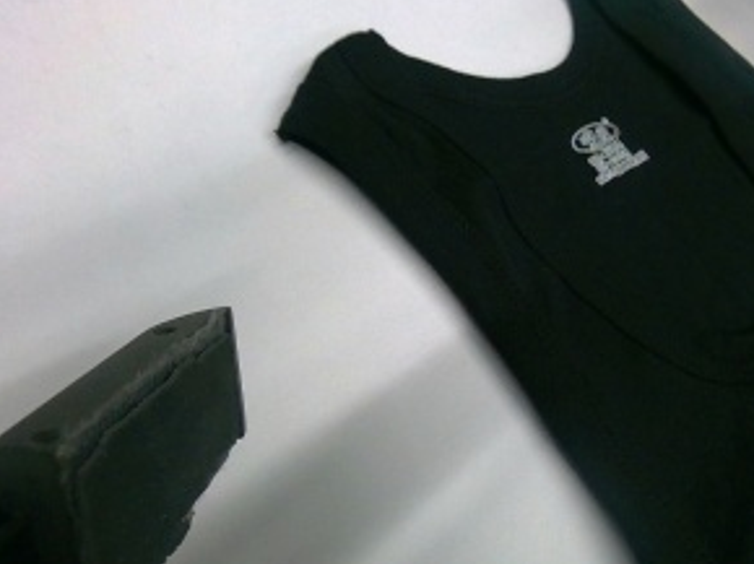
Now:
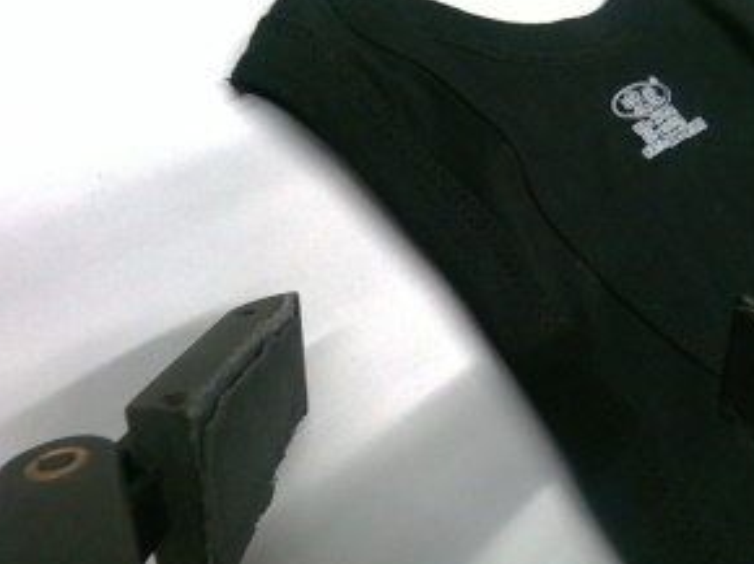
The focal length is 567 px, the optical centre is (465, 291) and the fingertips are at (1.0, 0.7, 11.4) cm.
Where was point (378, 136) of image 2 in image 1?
[391, 174]
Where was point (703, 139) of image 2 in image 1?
[645, 167]
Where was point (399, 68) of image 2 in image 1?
[405, 120]
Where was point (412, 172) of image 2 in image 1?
[417, 201]
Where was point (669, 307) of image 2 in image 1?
[616, 301]
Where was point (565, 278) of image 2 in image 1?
[536, 279]
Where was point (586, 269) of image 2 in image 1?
[552, 272]
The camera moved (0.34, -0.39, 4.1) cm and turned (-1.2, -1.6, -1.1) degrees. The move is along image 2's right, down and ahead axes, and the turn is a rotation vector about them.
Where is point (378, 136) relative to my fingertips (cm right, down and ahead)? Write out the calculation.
Same point in image 1: (391, 174)
Lens distortion: small
Corrected for the turn = (391, 174) rotated by (1.2, 1.6, 1.1) degrees = (409, 161)
Shift in x = 409 - 378 = 31 px
Pixels from centre = 409 - 465 = -56 px
Depth = (focal length × move right - pixels from centre × move ahead) / shift = (567 × 0.34 - (-56) × 4.1) / 31 = (192.78 - (-229.6)) / 31 = 422.38 / 31 = 13.6 cm
Right of the camera = (x - centre x) × depth / focal length = (378 - 465) × 13.6 / 567 = -2.1 cm
Down from the camera = (y - centre y) × depth / focal length = (136 - 291) × 13.6 / 567 = -3.7 cm
From the fingertips = (right, down, depth) - fingertips = (-2.1, -3.7, 13.6) - (1.0, 0.7, 11.4) = (-3.1, -4.4, 2.2) cm
Is that point where the fingertips would close? no
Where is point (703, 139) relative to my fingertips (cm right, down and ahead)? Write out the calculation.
Same point in image 1: (645, 167)
Lens distortion: small
Corrected for the turn = (645, 167) rotated by (1.2, 1.6, 1.1) degrees = (666, 157)
Shift in x = 666 - 703 = -37 px
Pixels from centre = 666 - 465 = 201 px
Depth = (focal length × move right - pixels from centre × move ahead) / shift = (567 × 0.34 - 201 × 4.1) / (-37) = (192.78 - 824.1) / (-37) = -631.32 / (-37) = 17.1 cm
Right of the camera = (x - centre x) × depth / focal length = (703 - 465) × 17.1 / 567 = 7.2 cm
Down from the camera = (y - centre y) × depth / focal length = (139 - 291) × 17.1 / 567 = -4.6 cm
From the fingertips = (right, down, depth) - fingertips = (7.2, -4.6, 17.1) - (1.0, 0.7, 11.4) = (6.2, -5.3, 5.7) cm
Is that point where the fingertips would close? no
